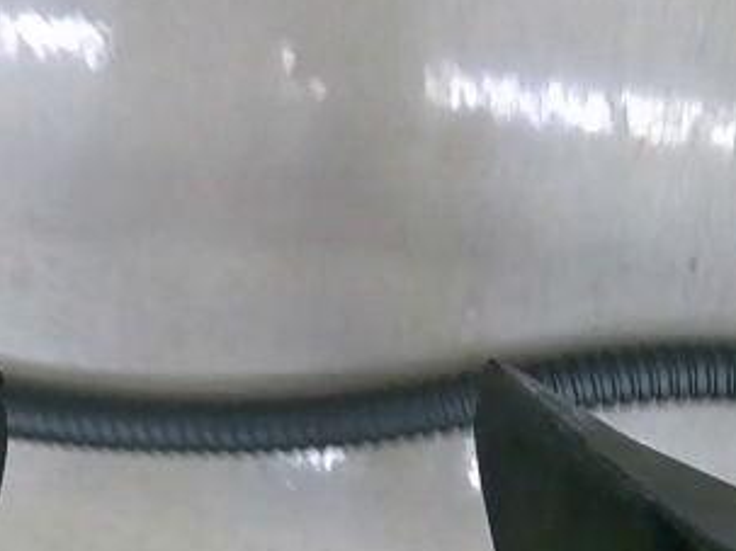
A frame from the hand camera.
Prompt: How far from the camera would you say point [32, 195] is?
Response: 21.8 cm

Prompt: Say how far point [727, 423] is from point [550, 338].
Response: 4.6 cm

Prompt: Point [8, 338] is how far from the camera?
Response: 22.5 cm

Prompt: Judge whether point [501, 510] lies more than 30 cm away from the camera. Yes or no?
Response: No

